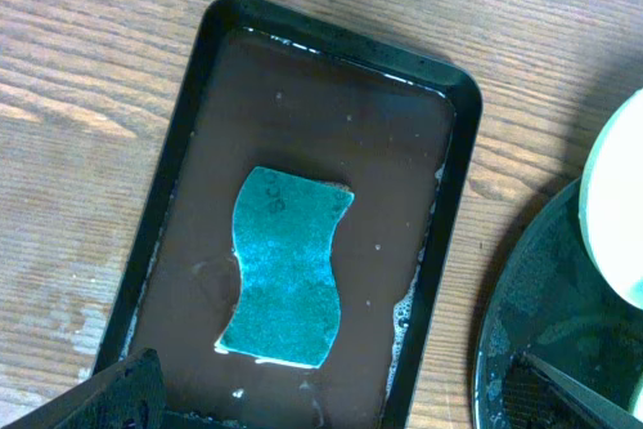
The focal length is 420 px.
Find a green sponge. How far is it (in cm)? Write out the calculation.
Location: (287, 272)
Edge pixels: (274, 361), (298, 177)
Apparent size = sqrt((298 - 274)^2 + (361 - 177)^2) = 186 px
True size ≈ 12.4 cm
Distance from the camera = focal length * true size / apparent size = 420 * 12.4 / 186 = 28.0 cm
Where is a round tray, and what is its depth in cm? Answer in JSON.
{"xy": [538, 290], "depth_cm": 30.9}
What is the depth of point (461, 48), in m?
0.32
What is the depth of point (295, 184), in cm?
28.5
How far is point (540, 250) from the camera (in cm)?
31.0
